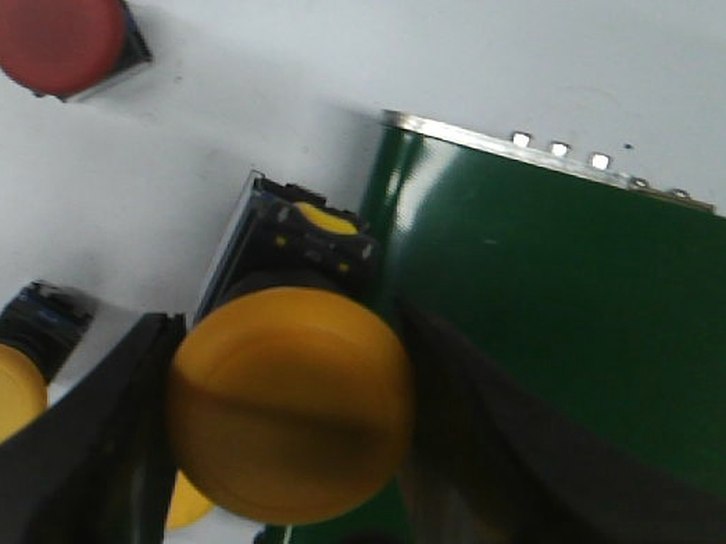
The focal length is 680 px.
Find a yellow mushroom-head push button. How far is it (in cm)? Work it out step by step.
Location: (292, 386)
Endpoints: (167, 405), (412, 405)
Size in pixels = 412 - 167 = 245 px
True size ≈ 3.8 cm
Depth = focal length · true size / size in pixels = 680 · 3.8 / 245 = 10.5 cm
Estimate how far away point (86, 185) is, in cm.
27.3
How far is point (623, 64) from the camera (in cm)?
28.8
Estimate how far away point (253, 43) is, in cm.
27.3
